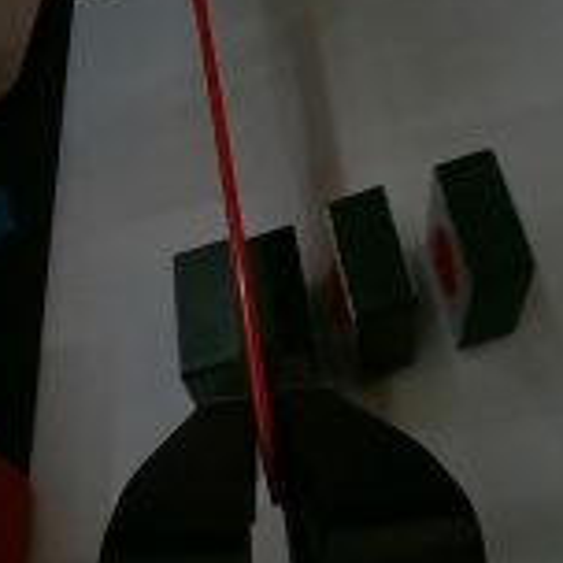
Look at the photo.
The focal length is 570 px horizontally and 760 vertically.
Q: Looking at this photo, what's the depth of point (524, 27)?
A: About 10.7 in from the camera.
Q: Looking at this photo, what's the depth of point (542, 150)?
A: About 9.5 in from the camera.
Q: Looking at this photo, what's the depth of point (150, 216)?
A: About 10.4 in from the camera.
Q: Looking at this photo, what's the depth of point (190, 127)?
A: About 11.2 in from the camera.
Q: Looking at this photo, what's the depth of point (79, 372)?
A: About 9.3 in from the camera.
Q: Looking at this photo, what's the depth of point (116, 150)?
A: About 11.3 in from the camera.
